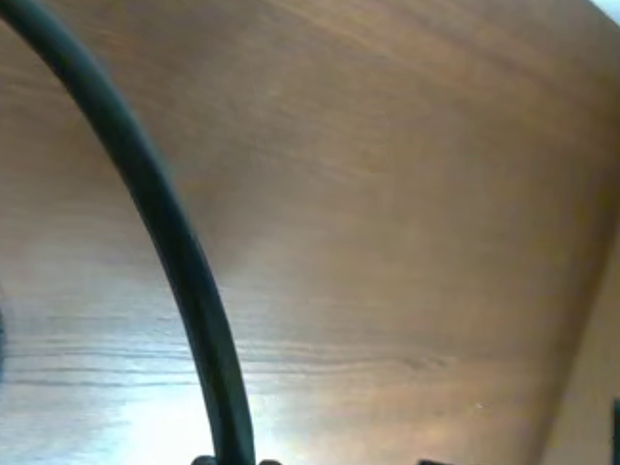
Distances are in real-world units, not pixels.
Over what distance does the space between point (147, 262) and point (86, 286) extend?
0.146ft

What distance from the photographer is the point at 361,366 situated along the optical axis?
1.940 feet

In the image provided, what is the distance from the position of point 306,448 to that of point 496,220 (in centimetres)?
32.9

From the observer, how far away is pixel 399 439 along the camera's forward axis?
673 mm

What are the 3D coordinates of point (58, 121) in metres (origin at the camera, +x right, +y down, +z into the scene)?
(-0.141, -0.062, 0.338)

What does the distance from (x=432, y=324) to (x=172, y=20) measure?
1.380ft

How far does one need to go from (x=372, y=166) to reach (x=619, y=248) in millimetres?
572

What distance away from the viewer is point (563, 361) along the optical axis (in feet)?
3.093

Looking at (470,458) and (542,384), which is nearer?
(470,458)

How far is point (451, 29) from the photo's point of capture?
1.871 feet

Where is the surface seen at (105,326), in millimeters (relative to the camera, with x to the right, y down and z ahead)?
(-132, 61, 387)

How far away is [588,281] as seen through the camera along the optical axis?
3.053 ft

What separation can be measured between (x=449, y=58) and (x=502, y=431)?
52.8cm

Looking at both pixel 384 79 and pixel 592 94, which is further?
pixel 592 94

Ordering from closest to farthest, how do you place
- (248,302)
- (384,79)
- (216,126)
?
(216,126) → (248,302) → (384,79)

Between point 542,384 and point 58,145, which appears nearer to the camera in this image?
point 58,145

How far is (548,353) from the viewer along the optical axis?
898 mm

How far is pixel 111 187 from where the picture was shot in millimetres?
371

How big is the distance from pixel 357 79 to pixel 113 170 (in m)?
0.219

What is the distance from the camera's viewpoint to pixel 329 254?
524mm

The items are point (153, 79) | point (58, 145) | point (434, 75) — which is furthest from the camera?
point (434, 75)

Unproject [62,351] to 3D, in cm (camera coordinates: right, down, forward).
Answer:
(-15.5, 7.4, 36.9)

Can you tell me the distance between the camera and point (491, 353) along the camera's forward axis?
77.2 cm
